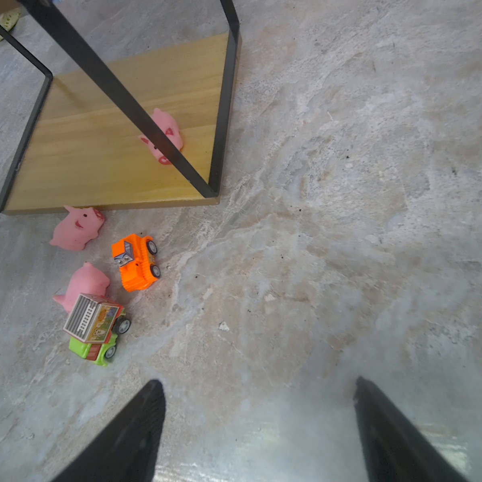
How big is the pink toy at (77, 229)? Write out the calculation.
Actual span ~ 4.3 cm
Opposite edges: (69, 250), (86, 208)
Apparent span = sqrt((86 - 69)**2 + (250 - 208)**2) = 45 px
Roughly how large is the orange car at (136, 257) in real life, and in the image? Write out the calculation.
Actual span ~ 4.7 cm
Opposite edges: (129, 235), (147, 287)
Apparent span = sqrt((147 - 129)**2 + (287 - 235)**2) = 55 px
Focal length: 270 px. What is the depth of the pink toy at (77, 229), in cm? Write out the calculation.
Distance from the camera = focal length * actual span / apparent span = 270 * 4.3 / 45 = 25.8 cm
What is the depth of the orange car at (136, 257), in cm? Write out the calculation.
Distance from the camera = focal length * actual span / apparent span = 270 * 4.7 / 55 = 23.1 cm
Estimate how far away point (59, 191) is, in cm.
30.4
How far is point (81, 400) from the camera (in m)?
0.229
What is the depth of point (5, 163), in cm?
37.1
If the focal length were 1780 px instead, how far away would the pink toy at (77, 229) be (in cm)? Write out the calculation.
Distance from the camera = focal length * actual span / apparent span = 1780 * 4.3 / 45 = 170.1 cm
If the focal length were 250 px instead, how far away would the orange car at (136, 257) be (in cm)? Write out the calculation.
Distance from the camera = focal length * actual span / apparent span = 250 * 4.7 / 55 = 21.4 cm
